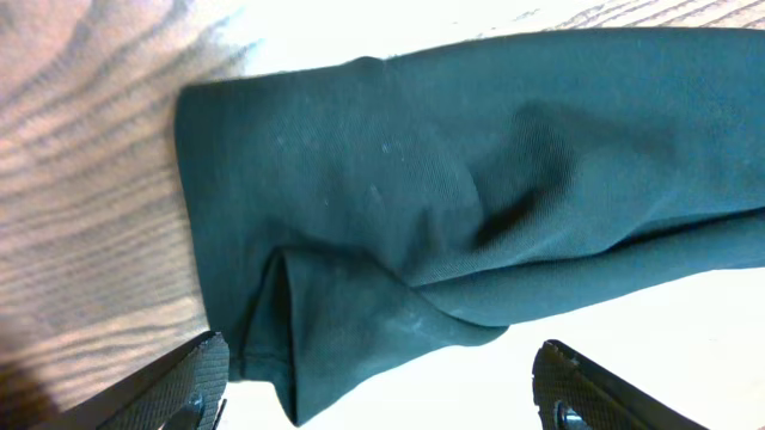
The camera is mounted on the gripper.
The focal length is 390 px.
- How far forward along the tool axis does the fabric near <447, 191> sit relative to the gripper's fingertips?
- Approximately 4 inches
- Would the tool's pointing direction hit within 2 inches of the fabric near <447, 191>?
- Yes
